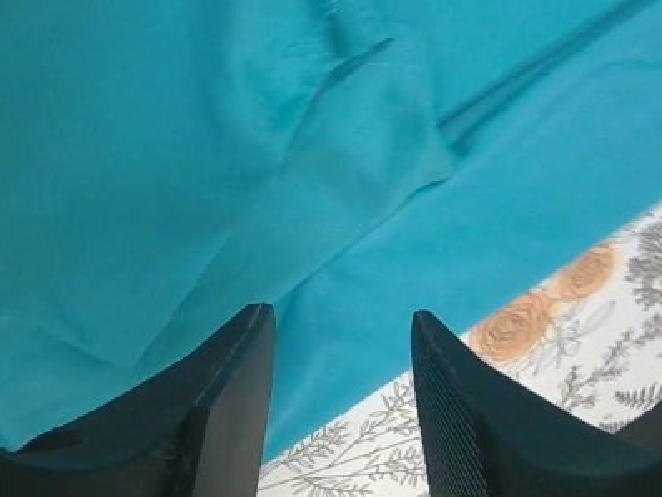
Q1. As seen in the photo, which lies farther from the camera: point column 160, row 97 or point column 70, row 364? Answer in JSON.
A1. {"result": "point column 70, row 364"}

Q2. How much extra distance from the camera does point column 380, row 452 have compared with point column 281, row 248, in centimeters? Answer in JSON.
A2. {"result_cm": 7.2}

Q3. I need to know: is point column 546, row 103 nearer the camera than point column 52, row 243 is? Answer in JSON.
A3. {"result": false}

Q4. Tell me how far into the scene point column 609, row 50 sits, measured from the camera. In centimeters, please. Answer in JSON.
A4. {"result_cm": 23.0}

